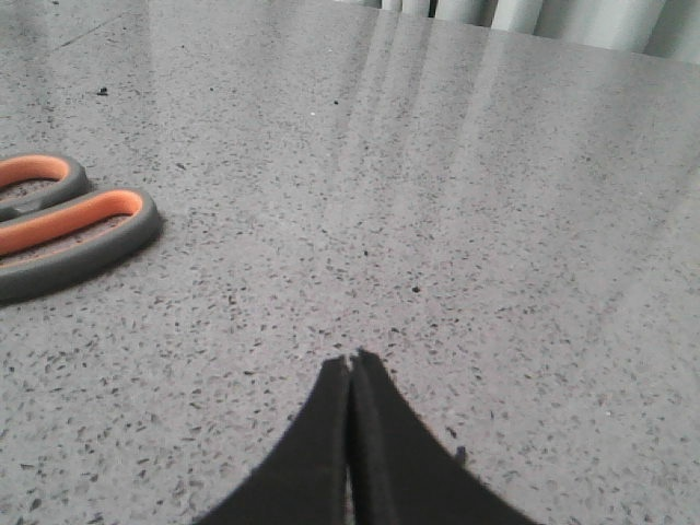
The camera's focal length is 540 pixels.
The surface at [95, 296] appears at a camera distance of 18.7cm.
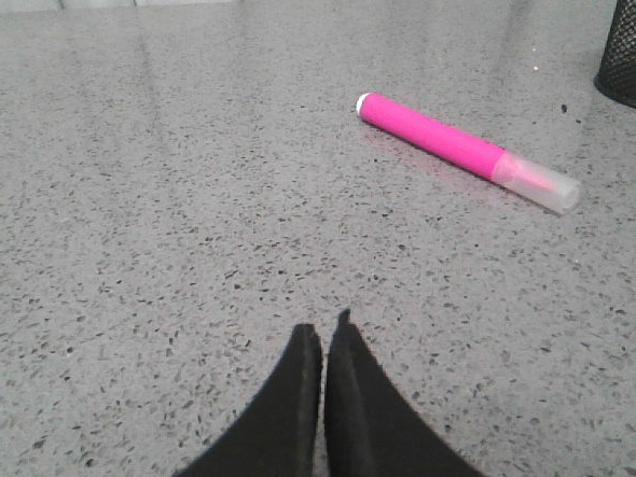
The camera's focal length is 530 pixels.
The surface at [173, 327] appears at a camera distance of 18.1cm.
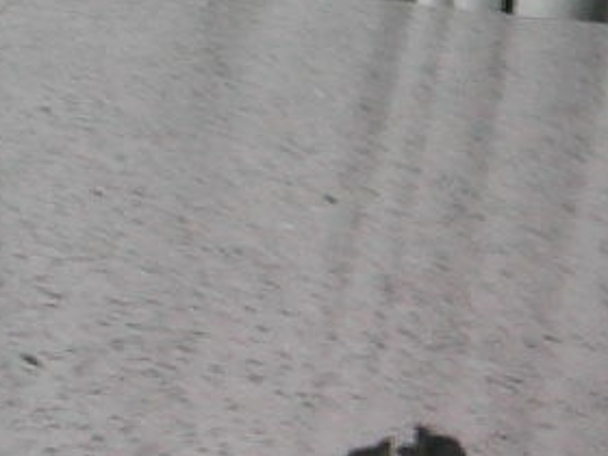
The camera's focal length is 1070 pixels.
The surface at [61, 437] appears at a camera distance of 25.5cm.
